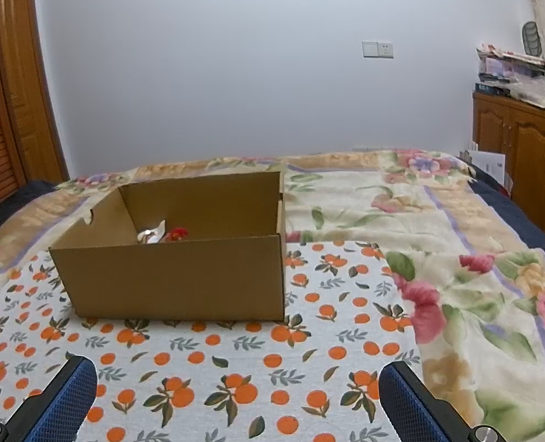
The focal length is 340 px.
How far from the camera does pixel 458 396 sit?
0.29 metres

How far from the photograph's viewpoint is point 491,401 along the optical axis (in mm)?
282

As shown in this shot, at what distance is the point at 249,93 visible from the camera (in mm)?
1793

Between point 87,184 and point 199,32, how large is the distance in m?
1.11

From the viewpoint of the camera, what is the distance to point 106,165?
198.5cm

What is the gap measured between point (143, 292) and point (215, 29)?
5.557 ft

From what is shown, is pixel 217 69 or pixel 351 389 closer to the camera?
pixel 351 389

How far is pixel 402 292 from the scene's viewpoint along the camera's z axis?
1.612 ft

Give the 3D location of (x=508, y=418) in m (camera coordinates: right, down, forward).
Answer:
(0.265, 0.198, 0.255)

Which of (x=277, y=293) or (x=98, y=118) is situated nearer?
(x=277, y=293)

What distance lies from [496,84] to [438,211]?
1.29 meters

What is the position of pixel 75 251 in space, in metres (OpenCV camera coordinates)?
(-0.248, 0.034, 0.375)

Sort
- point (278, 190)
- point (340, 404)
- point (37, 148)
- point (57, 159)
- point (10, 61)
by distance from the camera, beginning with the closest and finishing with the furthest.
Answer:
1. point (340, 404)
2. point (278, 190)
3. point (10, 61)
4. point (37, 148)
5. point (57, 159)

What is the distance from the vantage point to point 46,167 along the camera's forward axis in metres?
1.73

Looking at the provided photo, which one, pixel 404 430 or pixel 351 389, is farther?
pixel 351 389

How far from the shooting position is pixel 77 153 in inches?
76.44

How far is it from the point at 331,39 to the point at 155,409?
1.85 m

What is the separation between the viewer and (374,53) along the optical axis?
5.424ft

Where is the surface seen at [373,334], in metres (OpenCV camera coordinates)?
(0.126, 0.134, 0.383)

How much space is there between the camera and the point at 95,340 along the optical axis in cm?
39.1

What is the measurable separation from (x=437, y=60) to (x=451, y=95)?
0.22 metres

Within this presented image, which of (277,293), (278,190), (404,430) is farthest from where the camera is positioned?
(278,190)

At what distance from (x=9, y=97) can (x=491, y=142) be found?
222.0 centimetres
